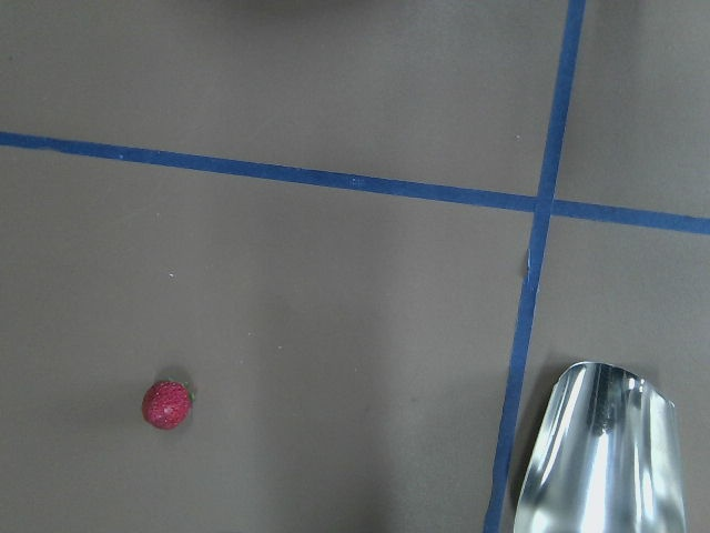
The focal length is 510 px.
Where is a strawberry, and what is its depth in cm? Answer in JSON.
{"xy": [169, 399], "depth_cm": 34.1}
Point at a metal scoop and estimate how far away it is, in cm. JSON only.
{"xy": [602, 474], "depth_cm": 31.3}
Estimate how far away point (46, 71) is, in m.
0.358
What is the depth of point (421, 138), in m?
0.332
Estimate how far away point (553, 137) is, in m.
0.323
